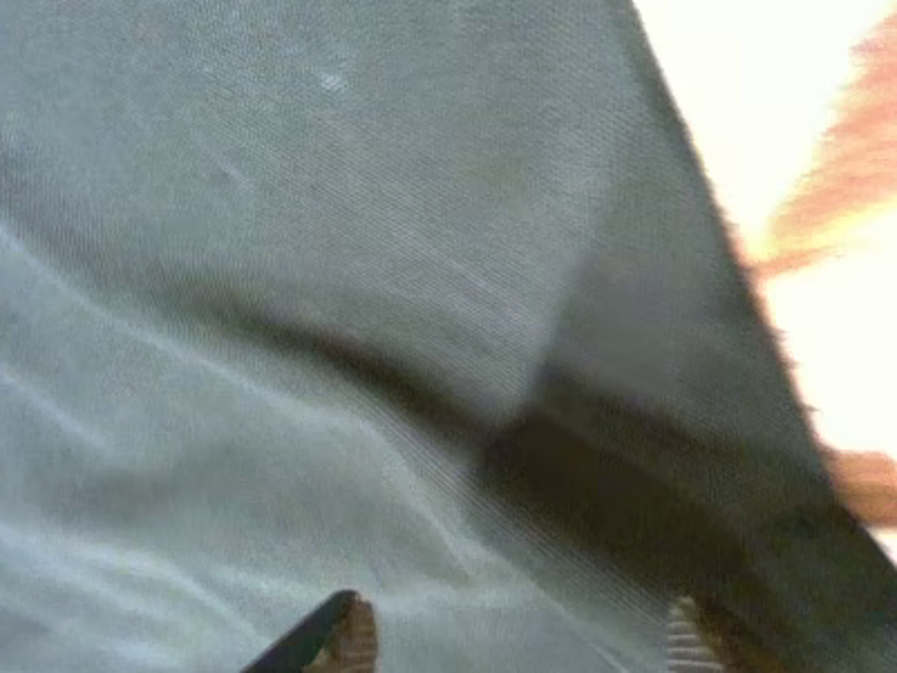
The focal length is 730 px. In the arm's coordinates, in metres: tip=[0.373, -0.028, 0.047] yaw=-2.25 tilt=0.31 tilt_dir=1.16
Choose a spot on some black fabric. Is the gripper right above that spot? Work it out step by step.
Black fabric: at (285, 320)
Spot straight below the gripper: (604, 414)
Gap right in the picture: about -0.071 m
Gap up in the picture: about 0.010 m
Picture right, in the arm's axes = (cos(yaw), sin(yaw)) = (cos(-2.25), sin(-2.25)) = (-0.628, -0.778)
Picture up, in the arm's axes = (-sin(yaw), cos(yaw)) = (0.778, -0.628)
Move = gap right * picture right + gap up * picture up = -0.071 * (-0.628, -0.778) + 0.010 * (0.778, -0.628) = (0.052, 0.049) m
New position = tip + move = (0.373, -0.028) + (0.052, 0.049) = (0.425, 0.021) m
Length of the move = sqrt(0.052^2 + 0.049^2) = 0.071 m
Lined up (within 0.02 m)? 0.071 >= 0.02, so no
